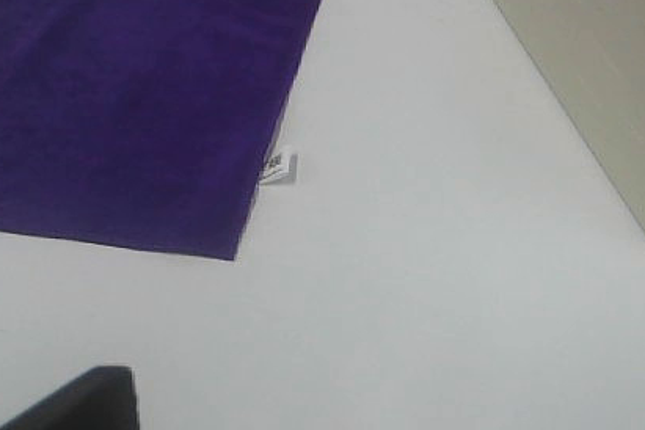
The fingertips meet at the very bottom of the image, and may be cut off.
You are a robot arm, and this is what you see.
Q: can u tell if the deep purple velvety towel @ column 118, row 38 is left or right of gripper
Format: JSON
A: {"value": "left"}
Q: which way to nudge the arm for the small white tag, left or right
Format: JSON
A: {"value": "left"}
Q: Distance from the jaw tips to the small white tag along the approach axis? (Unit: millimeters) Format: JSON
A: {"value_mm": 316}
